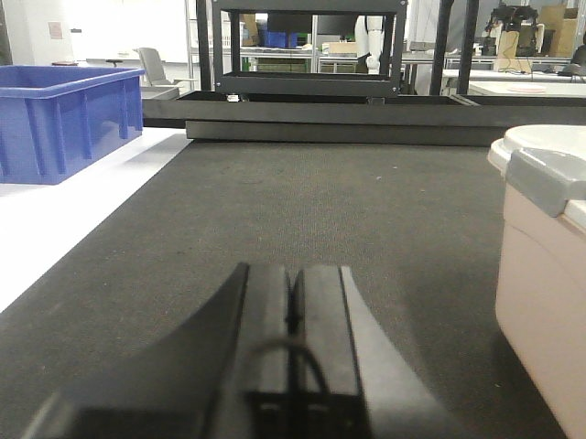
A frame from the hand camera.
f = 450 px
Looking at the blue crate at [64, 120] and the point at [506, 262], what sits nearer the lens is the point at [506, 262].
